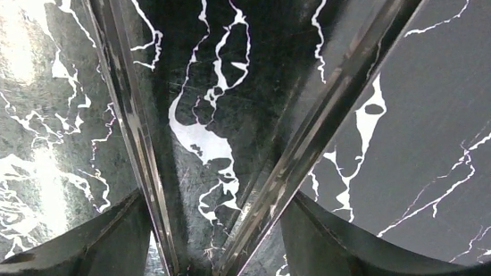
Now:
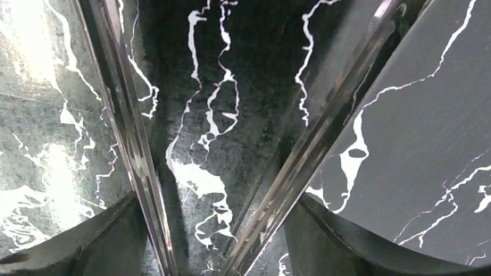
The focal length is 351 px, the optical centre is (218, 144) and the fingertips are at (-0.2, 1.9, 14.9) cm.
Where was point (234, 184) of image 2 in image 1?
[242, 148]
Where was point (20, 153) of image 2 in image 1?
[6, 114]
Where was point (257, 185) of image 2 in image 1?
[267, 149]
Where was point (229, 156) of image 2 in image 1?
[238, 115]
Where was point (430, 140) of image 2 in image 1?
[451, 93]
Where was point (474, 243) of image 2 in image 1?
[489, 210]
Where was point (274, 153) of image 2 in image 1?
[286, 110]
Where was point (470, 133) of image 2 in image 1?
out of view
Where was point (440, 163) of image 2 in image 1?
[460, 120]
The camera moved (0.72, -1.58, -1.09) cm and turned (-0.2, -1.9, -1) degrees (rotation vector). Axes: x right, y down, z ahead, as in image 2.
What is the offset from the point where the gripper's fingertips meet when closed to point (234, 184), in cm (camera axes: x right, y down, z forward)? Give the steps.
Same point in image 1: (242, 148)
Lens distortion: small
Corrected for the turn = (242, 148) rotated by (0.2, 1.9, 1) degrees = (254, 147)
Parallax in y = 147 - 184 = -37 px
Pixels from centre = 147 - 144 = 3 px
Depth = (focal length × move down - pixels from centre × move ahead) / parallax = (351 × (-1.58) - 3 × (-1.09)) / (-37) = (-554.58 - (-3.27)) / (-37) = -551.31 / (-37) = 14.9 cm
Right of the camera = (x - centre x) × depth / focal length = (234 - 218) × 14.9 / 351 = 0.7 cm
Down from the camera = (y - centre y) × depth / focal length = (184 - 144) × 14.9 / 351 = 1.7 cm
Offset = (right, down, depth) - fingertips = (0.7, 1.7, 14.9) - (-0.2, 1.9, 14.9) = (0.9, -0.2, 0.0) cm
Would the fingertips close on that exact spot? yes
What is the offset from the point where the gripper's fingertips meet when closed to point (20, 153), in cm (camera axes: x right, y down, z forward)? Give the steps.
Same point in image 1: (6, 114)
Lens distortion: small
Corrected for the turn = (6, 114) rotated by (0.2, 1.9, 1) degrees = (22, 110)
Parallax in y = 110 - 153 = -43 px
Pixels from centre = 110 - 144 = -34 px
Depth = (focal length × move down - pixels from centre × move ahead) / parallax = (351 × (-1.58) - (-34) × (-1.09)) / (-43) = (-554.58 - 37.06) / (-43) = -591.64 / (-43) = 13.8 cm
Right of the camera = (x - centre x) × depth / focal length = (20 - 218) × 13.8 / 351 = -7.8 cm
Down from the camera = (y - centre y) × depth / focal length = (153 - 144) × 13.8 / 351 = 0.4 cm
Offset = (right, down, depth) - fingertips = (-7.8, 0.4, 13.8) - (-0.2, 1.9, 14.9) = (-7.6, -1.5, -1.1) cm
Would the fingertips close on that exact spot? no
